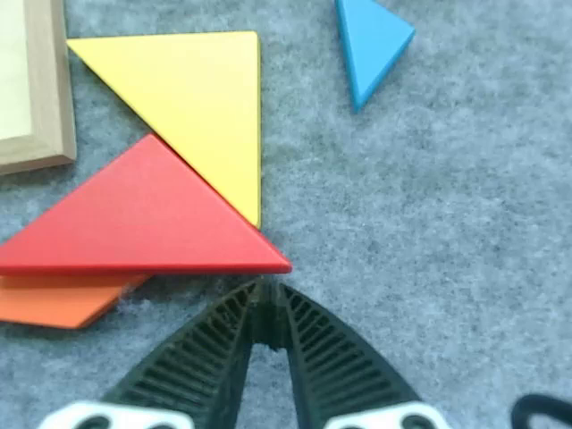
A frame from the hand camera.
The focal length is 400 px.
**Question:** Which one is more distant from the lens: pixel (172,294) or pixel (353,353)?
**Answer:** pixel (172,294)

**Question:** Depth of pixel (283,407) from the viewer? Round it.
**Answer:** 13 centimeters

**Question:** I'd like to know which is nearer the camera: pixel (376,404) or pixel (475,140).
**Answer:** pixel (376,404)

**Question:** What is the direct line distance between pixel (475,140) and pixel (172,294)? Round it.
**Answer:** 12 centimeters

